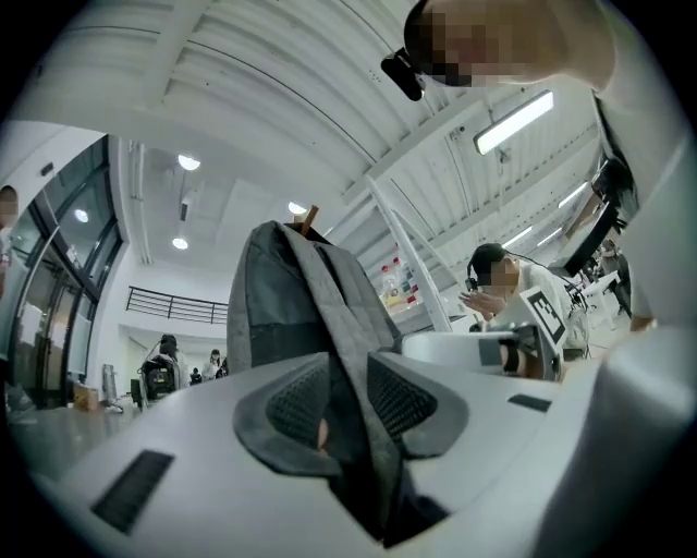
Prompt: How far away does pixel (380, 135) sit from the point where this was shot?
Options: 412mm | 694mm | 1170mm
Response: 1170mm

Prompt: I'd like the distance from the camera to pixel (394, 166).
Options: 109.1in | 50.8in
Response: 50.8in

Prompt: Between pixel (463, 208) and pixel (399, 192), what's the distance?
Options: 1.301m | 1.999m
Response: 1.301m

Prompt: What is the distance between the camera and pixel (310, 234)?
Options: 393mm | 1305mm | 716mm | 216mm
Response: 393mm

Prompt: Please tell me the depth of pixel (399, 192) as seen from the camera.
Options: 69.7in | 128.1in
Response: 69.7in

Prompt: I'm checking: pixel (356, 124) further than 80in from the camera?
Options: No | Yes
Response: No

